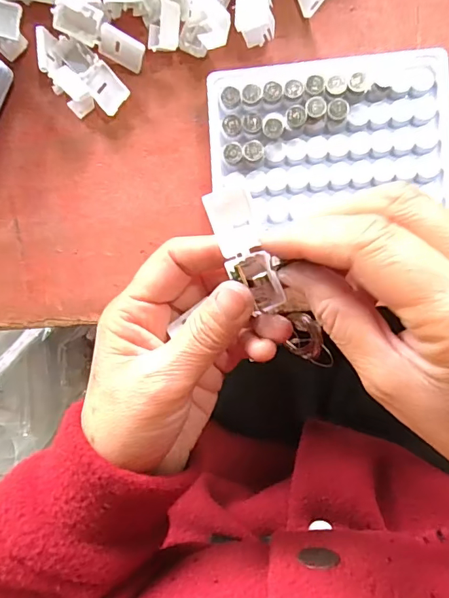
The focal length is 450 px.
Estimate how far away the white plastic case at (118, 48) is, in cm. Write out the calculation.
Edges: (99, 35), (142, 62)
Actual span ≈ 3.0 cm
Span in the image = sqrt((142 - 99)^2 + (62 - 35)^2) = 51 px
Depth = focal length * actual span / span in the image = 450 * 3.0 / 51 = 26.5 cm
